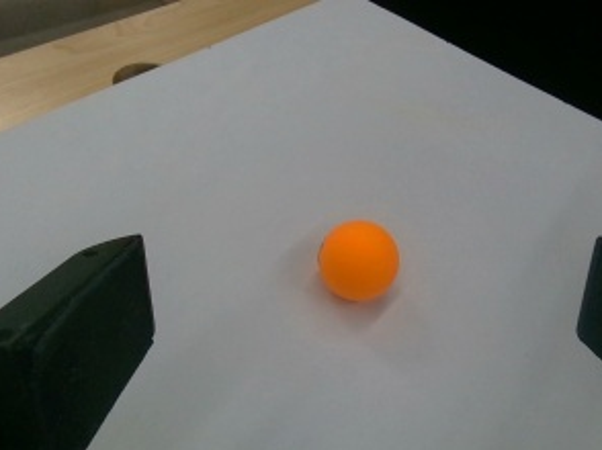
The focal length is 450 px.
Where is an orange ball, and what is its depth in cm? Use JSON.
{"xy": [357, 256], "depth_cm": 20.9}
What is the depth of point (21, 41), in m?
1.415
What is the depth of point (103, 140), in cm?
27.1
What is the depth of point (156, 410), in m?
0.183
